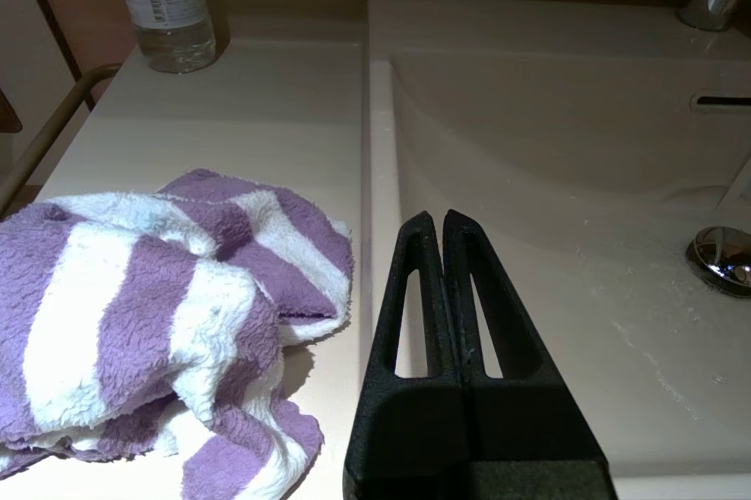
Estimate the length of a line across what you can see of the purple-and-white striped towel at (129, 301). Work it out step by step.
Actual size ≈ 12.5 cm
Edge pixels: (125, 457), (132, 192)
Size in pixels = √((132 − 125)² + (457 − 192)²) = 265 px
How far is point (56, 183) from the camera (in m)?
0.33
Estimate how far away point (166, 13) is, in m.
0.41
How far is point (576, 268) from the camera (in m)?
0.37
